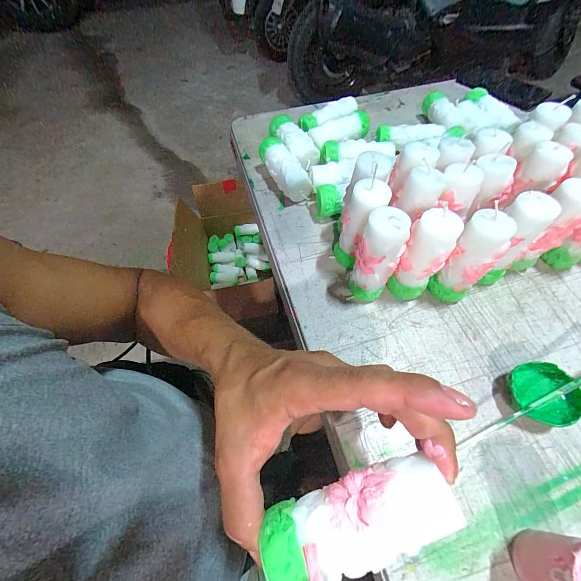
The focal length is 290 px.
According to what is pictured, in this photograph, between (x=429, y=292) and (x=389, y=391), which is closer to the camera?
(x=389, y=391)

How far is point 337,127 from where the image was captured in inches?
17.92

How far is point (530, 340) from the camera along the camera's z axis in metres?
0.309

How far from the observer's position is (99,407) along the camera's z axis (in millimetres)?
215

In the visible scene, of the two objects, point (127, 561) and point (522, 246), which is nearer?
point (127, 561)

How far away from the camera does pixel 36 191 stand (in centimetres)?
180.8

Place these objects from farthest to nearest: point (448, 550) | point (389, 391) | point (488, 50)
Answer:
point (488, 50), point (448, 550), point (389, 391)

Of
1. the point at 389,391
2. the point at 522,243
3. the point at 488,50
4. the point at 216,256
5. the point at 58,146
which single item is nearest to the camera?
the point at 389,391

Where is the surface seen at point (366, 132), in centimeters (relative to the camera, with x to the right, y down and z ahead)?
(12.7, -26.5, 48.4)

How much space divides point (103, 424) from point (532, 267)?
47.7 centimetres

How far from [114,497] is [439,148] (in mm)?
431

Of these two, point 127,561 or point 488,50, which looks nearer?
point 127,561

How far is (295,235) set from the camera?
1.270 feet

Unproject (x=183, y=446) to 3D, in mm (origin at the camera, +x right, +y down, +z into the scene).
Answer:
(-103, 151, 279)

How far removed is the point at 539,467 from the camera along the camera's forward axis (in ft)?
0.814

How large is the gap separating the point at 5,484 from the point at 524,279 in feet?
1.604

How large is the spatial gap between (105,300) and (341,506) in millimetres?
285

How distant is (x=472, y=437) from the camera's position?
0.260m

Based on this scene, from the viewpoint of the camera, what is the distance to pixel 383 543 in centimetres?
14.6

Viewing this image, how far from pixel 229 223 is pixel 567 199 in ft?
3.793

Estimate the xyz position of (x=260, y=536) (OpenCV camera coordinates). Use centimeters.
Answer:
(-1.6, 13.5, 15.9)

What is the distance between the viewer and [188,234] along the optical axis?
1.400 meters

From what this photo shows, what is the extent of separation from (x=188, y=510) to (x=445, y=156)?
425 mm
